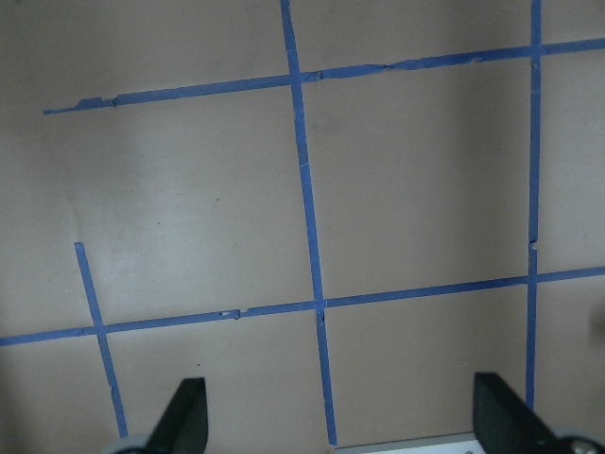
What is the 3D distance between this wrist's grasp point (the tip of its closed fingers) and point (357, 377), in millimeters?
374

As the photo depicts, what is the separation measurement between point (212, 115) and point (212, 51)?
60 mm

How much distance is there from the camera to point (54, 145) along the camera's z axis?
436 mm

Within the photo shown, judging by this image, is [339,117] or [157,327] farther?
[157,327]

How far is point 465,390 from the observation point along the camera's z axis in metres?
0.520

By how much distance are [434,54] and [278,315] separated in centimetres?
31.6

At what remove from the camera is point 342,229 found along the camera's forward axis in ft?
1.532

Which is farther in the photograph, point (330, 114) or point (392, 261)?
point (392, 261)

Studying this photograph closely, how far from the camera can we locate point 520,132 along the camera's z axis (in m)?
0.449

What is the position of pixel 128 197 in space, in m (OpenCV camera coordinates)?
(-0.186, -0.028, 0.451)

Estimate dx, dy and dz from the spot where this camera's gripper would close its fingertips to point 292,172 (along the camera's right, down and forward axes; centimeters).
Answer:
(-2.7, -11.3, 29.1)

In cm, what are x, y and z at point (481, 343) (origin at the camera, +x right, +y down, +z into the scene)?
(20.1, 13.8, 50.5)

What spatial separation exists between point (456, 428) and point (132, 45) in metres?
0.558

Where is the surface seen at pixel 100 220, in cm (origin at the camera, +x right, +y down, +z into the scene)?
(-21.6, -0.4, 45.5)

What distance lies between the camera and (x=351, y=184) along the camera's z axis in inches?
17.94

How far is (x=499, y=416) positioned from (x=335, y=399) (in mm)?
420

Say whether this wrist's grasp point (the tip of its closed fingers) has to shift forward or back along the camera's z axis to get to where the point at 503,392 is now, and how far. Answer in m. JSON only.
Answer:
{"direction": "back", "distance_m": 0.031}

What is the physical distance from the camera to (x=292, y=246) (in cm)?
47.0

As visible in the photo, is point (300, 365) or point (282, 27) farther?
point (300, 365)

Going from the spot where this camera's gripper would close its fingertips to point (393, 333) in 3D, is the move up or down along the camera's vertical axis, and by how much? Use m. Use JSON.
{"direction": "down", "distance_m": 0.064}

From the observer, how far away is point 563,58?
0.432 m

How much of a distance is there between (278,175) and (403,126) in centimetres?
13.6

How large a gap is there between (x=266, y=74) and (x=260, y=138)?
0.062 metres

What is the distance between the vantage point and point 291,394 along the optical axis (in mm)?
513

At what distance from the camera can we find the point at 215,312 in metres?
0.485
